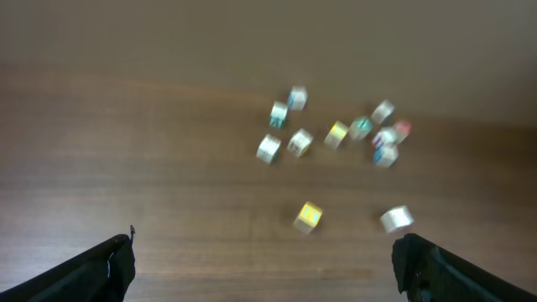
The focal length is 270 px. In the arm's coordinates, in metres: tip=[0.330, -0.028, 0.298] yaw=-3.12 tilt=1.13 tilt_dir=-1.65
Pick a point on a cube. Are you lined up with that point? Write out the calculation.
Cube: at (308, 217)
Where the gripper would land if it went straight down: below the picture
Error right in the picture ≈ 0.123 m
Error up in the picture ≈ 0.146 m
Picture right, in the arm's axes = (cos(yaw), sin(yaw)) = (cos(-3.12), sin(-3.12)) = (-1.000, -0.022)
Picture up, in the arm's axes = (-sin(yaw), cos(yaw)) = (0.022, -1.000)
Move = error right · picture right + error up · picture up = 0.123 · (-1.000, -0.022) + 0.146 · (0.022, -1.000) = (-0.120, -0.149) m
New position = tip + move = (0.330, -0.028) + (-0.120, -0.149) = (0.210, -0.177) m
Length of the move = √((-0.120)² + (-0.149)²) = 0.191 m
Lined up (within 0.02 m)? 0.191 ≥ 0.02, so no
